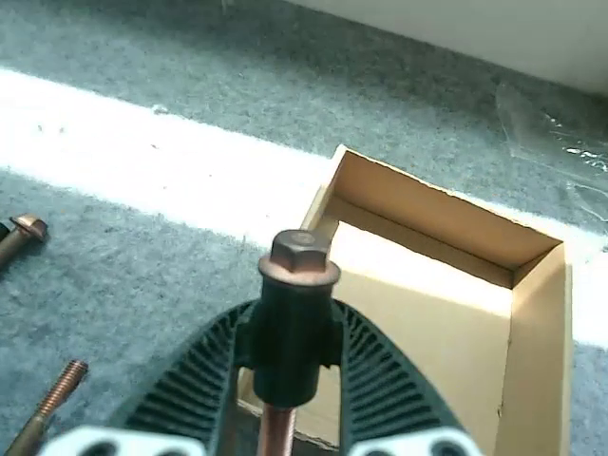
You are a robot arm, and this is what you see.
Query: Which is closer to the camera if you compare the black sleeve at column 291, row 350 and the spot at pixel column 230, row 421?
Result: The nearer one is the spot at pixel column 230, row 421.
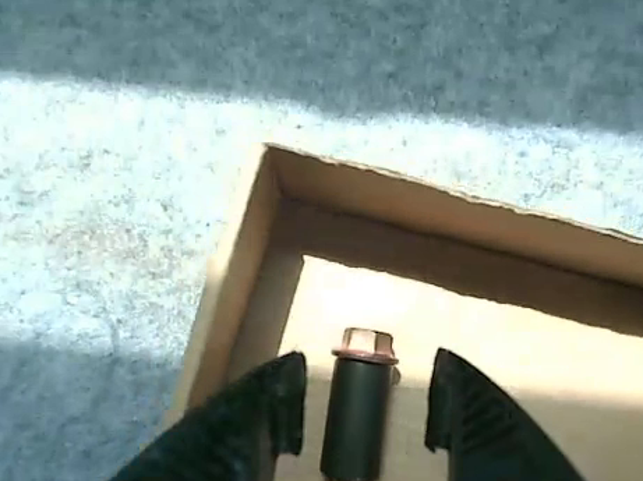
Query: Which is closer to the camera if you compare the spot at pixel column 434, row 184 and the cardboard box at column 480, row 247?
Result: The nearer one is the spot at pixel column 434, row 184.
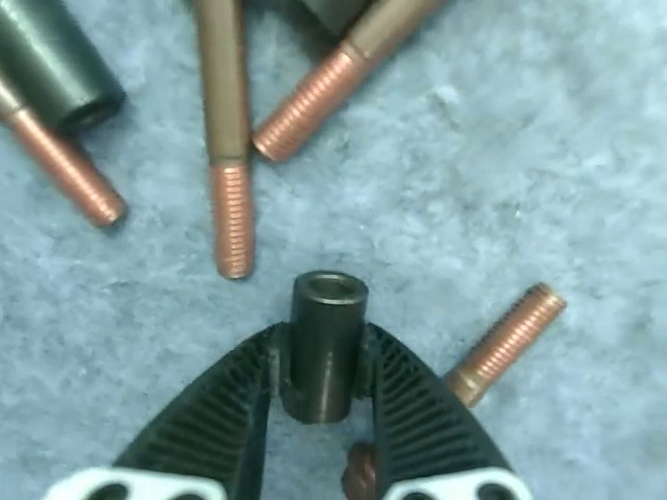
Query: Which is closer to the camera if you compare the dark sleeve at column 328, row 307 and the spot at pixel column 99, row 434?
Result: The nearer one is the dark sleeve at column 328, row 307.
